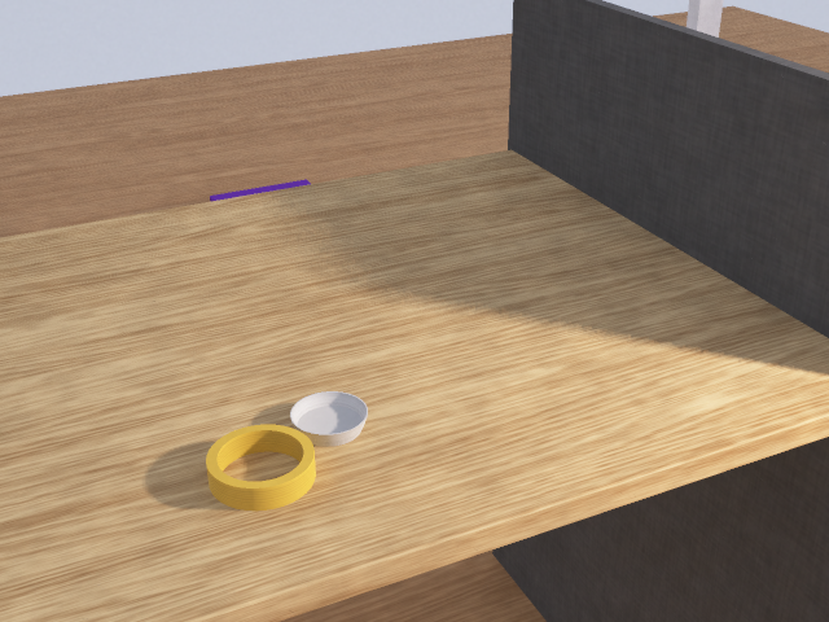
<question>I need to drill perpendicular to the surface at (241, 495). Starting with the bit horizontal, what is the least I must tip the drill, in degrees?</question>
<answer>0</answer>
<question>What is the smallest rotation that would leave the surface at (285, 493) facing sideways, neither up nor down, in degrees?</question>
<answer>0</answer>
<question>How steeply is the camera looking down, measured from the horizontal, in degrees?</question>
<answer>28</answer>
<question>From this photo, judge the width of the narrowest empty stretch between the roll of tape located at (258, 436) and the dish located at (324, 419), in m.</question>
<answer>0.009</answer>
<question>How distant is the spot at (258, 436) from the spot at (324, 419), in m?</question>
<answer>0.075</answer>
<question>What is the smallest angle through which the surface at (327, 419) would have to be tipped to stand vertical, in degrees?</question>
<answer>90</answer>
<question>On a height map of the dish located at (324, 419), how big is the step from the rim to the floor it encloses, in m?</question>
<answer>0.013</answer>
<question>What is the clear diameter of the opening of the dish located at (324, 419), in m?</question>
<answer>0.071</answer>
